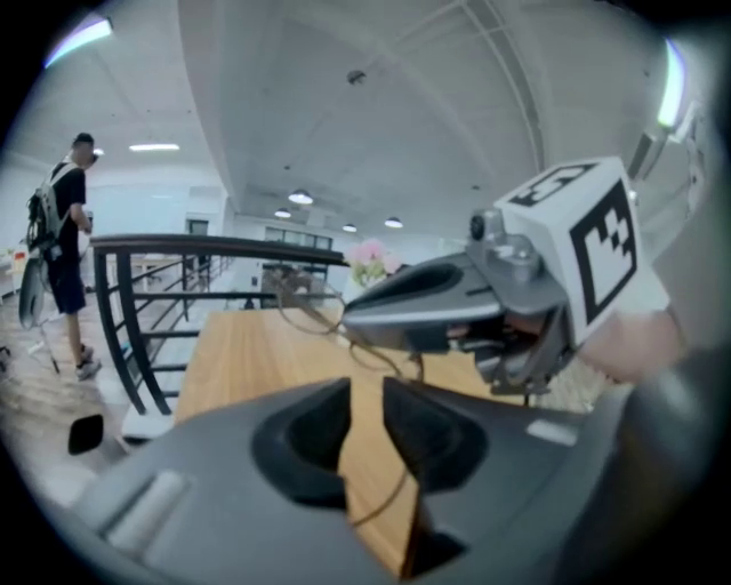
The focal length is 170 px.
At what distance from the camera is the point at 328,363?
1.252 ft

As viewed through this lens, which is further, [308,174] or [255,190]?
[255,190]

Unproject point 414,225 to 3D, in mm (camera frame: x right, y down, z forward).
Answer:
(2081, -2914, 7147)

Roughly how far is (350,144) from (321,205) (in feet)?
9.527

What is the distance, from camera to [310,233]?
618.9 centimetres

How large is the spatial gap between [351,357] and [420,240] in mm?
6583

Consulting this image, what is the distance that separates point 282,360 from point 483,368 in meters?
0.385

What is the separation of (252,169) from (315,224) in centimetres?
292.9

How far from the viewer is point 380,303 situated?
11.4 cm

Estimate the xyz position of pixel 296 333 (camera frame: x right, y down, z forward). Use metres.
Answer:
(-0.212, 0.125, 0.490)

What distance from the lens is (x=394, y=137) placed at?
257.1cm

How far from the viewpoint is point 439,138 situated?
2.423 m

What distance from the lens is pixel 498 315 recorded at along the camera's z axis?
2.67 inches

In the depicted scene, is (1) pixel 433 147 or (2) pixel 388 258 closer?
(2) pixel 388 258

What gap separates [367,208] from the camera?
224.64 inches

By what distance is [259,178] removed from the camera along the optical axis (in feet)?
12.363

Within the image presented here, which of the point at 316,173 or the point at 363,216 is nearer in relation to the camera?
the point at 316,173

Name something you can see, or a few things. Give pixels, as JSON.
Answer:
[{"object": "glasses", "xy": [311, 310]}]
